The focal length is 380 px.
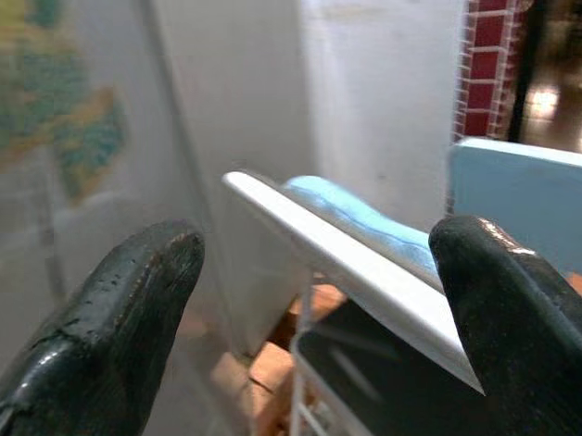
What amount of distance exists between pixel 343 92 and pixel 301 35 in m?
0.153

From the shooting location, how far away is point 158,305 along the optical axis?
71 millimetres

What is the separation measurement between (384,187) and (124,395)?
86.6 centimetres

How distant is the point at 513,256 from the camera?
73mm

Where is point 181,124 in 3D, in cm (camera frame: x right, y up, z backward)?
(-16.1, 13.7, -53.7)

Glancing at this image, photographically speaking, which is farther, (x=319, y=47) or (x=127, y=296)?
(x=319, y=47)

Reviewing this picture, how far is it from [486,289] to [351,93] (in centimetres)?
81.7

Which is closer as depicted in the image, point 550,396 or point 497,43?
point 550,396

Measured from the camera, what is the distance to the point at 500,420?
0.229 feet

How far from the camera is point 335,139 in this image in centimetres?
90.1

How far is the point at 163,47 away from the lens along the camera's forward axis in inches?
19.37

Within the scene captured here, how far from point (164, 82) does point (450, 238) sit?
1.659ft

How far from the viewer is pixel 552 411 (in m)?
0.061

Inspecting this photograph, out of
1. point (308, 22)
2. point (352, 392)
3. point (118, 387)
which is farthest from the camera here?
point (308, 22)

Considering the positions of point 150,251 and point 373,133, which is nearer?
point 150,251

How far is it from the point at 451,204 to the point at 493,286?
703mm

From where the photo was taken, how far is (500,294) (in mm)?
72

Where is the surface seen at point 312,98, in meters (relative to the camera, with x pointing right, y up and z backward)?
(0.051, 0.283, -0.868)

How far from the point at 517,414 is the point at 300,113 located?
0.817m

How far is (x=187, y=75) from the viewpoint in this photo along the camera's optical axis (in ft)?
1.740

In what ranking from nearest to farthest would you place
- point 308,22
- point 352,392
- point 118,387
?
point 118,387
point 352,392
point 308,22

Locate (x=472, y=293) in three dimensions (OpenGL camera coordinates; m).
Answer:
(0.040, -0.017, -0.081)

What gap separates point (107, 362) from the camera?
5.8 cm
